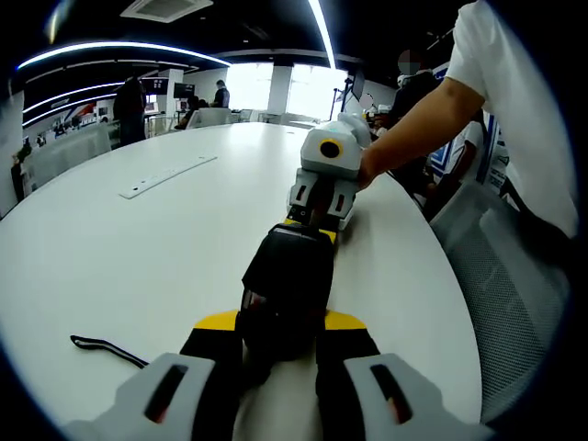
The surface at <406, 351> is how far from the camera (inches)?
4.9in
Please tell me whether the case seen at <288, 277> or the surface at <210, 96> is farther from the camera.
the surface at <210, 96>
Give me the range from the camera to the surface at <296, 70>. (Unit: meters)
4.434m
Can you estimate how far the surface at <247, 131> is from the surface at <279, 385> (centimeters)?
116.4cm
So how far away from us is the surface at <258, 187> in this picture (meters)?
0.357m
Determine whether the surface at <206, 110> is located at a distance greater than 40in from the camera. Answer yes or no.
yes
